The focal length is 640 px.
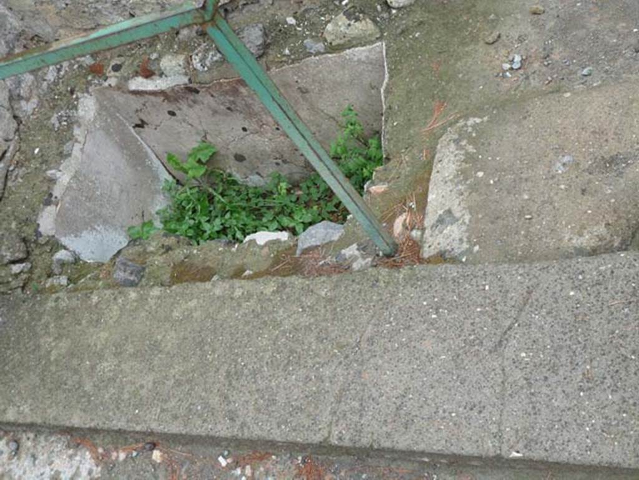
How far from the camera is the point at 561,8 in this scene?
7.39ft

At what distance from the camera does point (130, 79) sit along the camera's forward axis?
115 inches

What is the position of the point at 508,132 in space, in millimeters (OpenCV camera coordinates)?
(574, -326, 1941)

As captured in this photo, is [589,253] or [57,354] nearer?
[589,253]

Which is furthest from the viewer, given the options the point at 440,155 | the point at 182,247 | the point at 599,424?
the point at 182,247

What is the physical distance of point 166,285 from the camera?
2.22 m

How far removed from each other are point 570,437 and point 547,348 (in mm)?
197

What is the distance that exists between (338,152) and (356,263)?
912 mm

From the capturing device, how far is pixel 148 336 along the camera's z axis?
1.93 metres

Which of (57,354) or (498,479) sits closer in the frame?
(498,479)

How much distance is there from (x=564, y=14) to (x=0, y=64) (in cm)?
181

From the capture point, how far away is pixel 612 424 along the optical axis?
4.21 feet

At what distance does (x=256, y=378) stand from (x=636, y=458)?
90 cm

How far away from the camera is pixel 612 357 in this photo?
134 cm

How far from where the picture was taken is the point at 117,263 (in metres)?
2.35

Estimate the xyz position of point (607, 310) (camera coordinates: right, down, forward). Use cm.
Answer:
(63, 15, 139)

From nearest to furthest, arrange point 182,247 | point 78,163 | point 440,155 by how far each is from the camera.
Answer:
1. point 440,155
2. point 182,247
3. point 78,163

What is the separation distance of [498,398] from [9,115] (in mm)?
2483

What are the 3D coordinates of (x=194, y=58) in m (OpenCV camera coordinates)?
(-0.55, -0.79, 2.80)

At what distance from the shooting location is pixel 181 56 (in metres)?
2.82

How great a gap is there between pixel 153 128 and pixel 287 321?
1755 millimetres

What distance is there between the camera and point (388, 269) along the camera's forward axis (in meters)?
1.71

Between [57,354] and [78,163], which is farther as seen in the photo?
[78,163]
